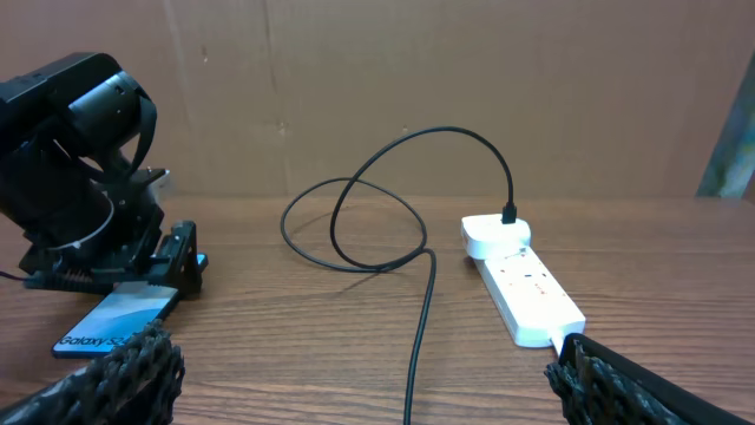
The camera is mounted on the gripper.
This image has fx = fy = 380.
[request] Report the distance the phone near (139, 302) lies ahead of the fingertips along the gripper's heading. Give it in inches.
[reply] Ignoring sideways offset, the phone near (139, 302) is ahead of the fingertips along the approach axis by 9.3 inches.
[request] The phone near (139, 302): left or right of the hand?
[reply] In the photo, the phone near (139, 302) is found to the left of the gripper.
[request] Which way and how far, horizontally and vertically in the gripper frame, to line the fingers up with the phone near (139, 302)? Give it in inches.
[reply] The alignment correction needed for the phone near (139, 302) in the gripper's own frame is 9.4 inches left and 6.8 inches down.
